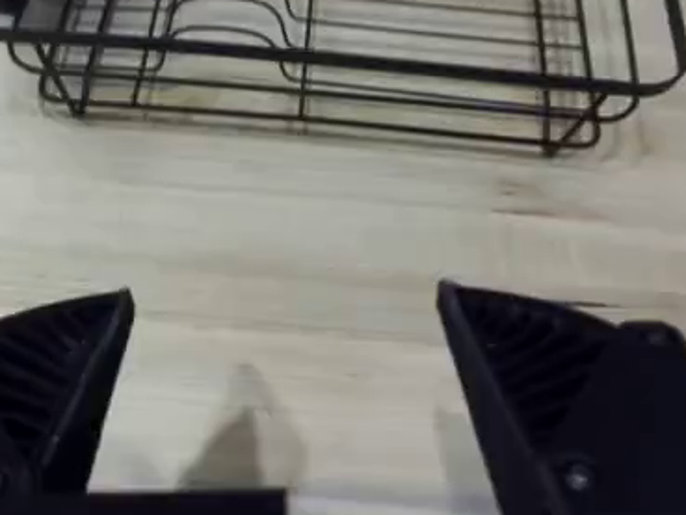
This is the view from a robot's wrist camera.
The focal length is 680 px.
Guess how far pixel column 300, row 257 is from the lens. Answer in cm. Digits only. 41.2
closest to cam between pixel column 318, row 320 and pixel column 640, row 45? pixel column 318, row 320
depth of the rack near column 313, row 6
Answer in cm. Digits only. 49.6
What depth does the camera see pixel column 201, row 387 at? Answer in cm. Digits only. 37.4
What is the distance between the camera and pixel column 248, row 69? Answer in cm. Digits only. 47.0
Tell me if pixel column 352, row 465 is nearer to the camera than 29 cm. Nope
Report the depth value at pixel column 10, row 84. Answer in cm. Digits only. 44.5
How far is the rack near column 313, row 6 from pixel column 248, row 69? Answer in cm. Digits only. 7.4
